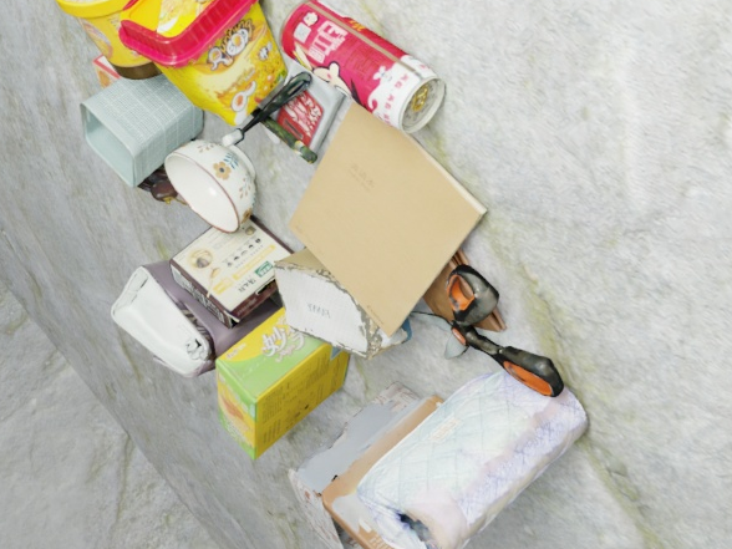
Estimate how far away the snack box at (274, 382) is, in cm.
135.5
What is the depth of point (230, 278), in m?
1.296
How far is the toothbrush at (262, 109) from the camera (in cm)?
105.8
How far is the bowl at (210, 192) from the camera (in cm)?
126.5
